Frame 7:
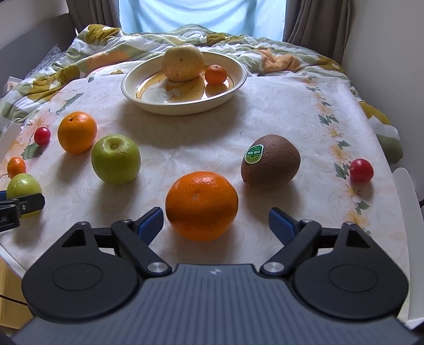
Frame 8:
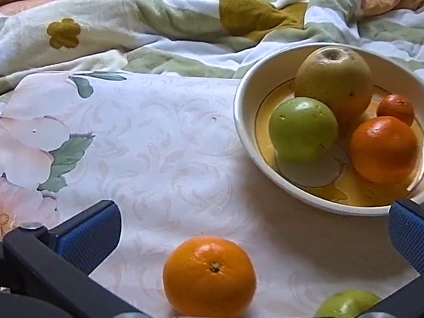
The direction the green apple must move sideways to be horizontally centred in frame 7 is right.
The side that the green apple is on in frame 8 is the right.
